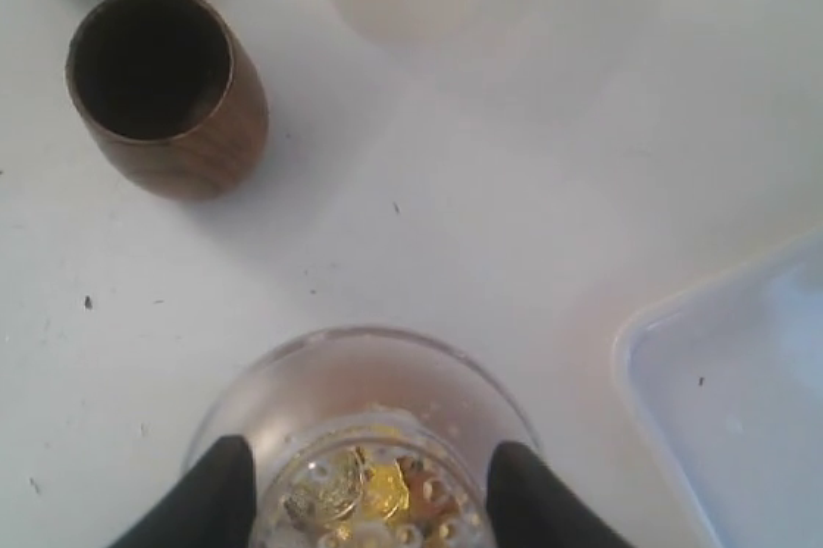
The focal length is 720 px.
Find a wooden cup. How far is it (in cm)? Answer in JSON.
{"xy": [163, 81], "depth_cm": 31.5}
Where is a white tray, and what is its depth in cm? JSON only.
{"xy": [728, 368], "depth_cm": 32.6}
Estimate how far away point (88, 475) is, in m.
0.327
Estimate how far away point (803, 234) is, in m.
0.335
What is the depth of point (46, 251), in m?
0.344
